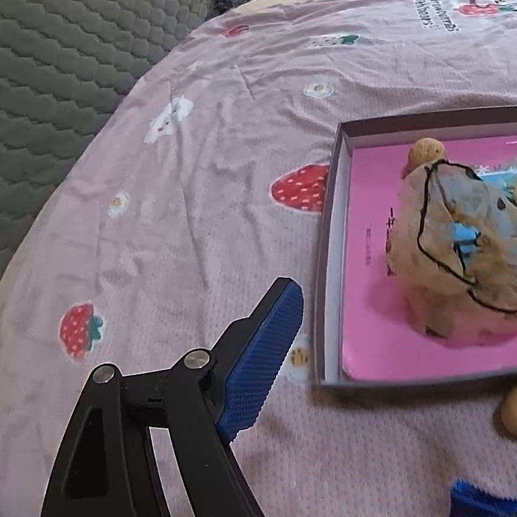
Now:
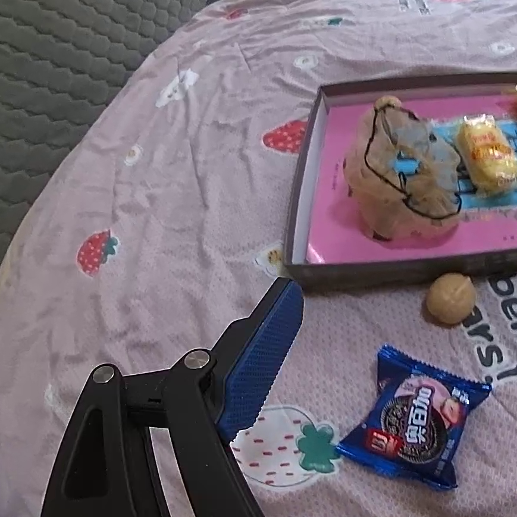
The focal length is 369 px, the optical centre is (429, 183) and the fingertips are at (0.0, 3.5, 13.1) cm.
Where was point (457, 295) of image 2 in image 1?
out of view
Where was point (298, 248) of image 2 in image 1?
[331, 351]
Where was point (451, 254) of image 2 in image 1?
out of view
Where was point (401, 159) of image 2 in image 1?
[455, 228]
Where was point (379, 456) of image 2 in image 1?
out of view
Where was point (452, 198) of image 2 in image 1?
out of view
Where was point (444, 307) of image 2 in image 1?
out of view
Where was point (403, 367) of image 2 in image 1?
[486, 509]
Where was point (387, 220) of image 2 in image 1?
[445, 315]
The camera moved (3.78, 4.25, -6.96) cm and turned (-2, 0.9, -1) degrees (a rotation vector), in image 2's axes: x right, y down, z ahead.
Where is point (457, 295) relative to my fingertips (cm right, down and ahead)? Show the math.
In image 1: out of view, so can't triangulate
Depth ~ 23.7 cm
Right of the camera ~ 1.8 cm
Down from the camera ~ 7.4 cm
From the fingertips = (right, down, depth) - fingertips = (1.8, 7.4, 23.7) - (0.0, 3.5, 13.1) = (1.8, 3.9, 10.6) cm
Between the fingers? no
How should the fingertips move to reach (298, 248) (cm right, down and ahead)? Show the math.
In image 1: (331, 351)
Lens distortion: too large to triangulate
Depth ~ 26.9 cm
Right of the camera ~ -10.1 cm
Down from the camera ~ 5.0 cm
From the fingertips = (right, down, depth) - fingertips = (-10.1, 5.0, 26.9) - (0.0, 3.5, 13.1) = (-10.1, 1.5, 13.8) cm
Between the fingers? no
